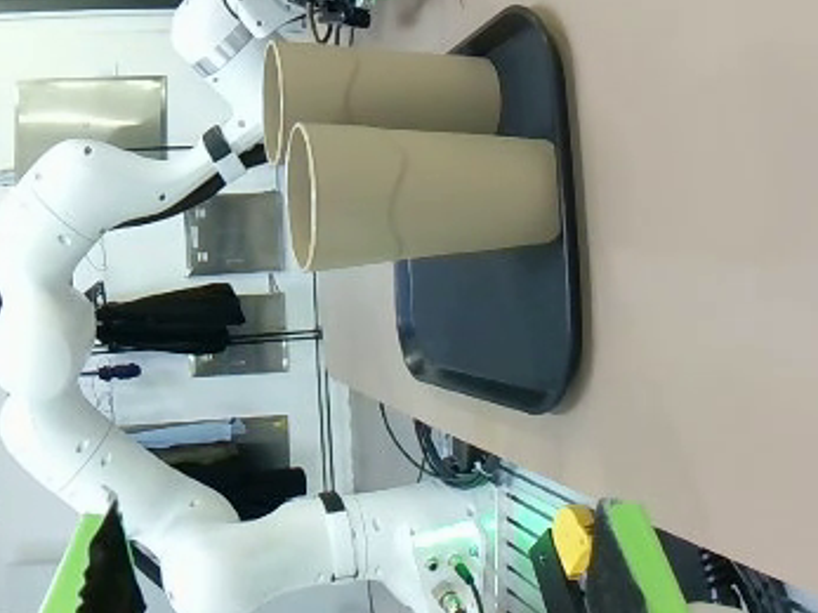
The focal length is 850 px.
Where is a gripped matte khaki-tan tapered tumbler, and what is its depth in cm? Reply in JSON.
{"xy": [373, 194], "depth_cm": 45.6}
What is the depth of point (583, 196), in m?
0.483
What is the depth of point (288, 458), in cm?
431.3
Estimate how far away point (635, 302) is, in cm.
43.6
